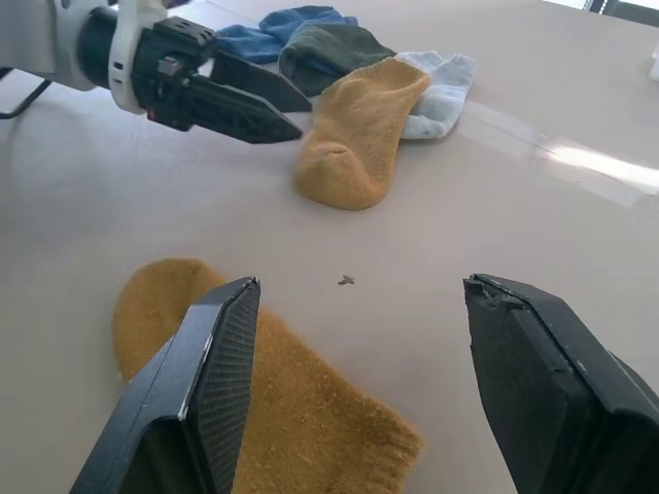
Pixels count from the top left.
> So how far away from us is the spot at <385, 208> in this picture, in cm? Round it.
26 centimetres
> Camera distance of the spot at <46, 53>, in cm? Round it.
25 centimetres
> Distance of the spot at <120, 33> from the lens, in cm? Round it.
23 centimetres
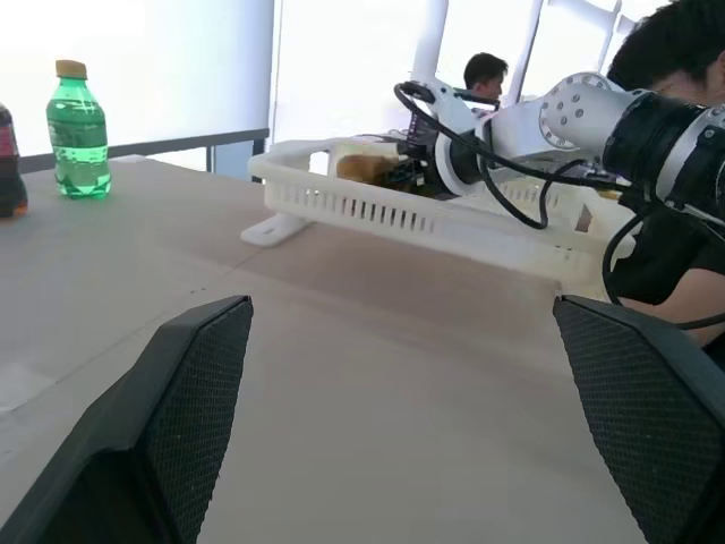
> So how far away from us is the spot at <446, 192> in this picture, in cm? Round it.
43 centimetres
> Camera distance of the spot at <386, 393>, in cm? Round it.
29 centimetres
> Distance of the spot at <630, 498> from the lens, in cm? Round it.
7 centimetres
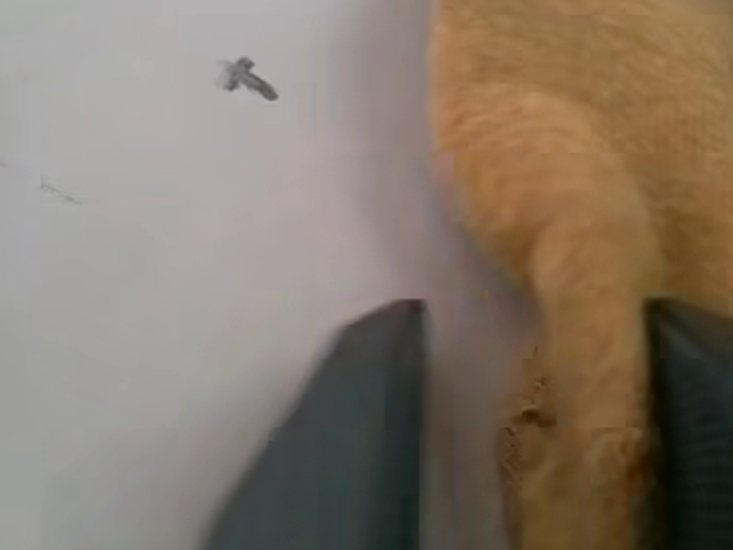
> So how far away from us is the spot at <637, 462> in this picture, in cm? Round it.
8 centimetres
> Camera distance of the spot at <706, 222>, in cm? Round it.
10 centimetres
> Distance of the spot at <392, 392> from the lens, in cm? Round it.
8 centimetres
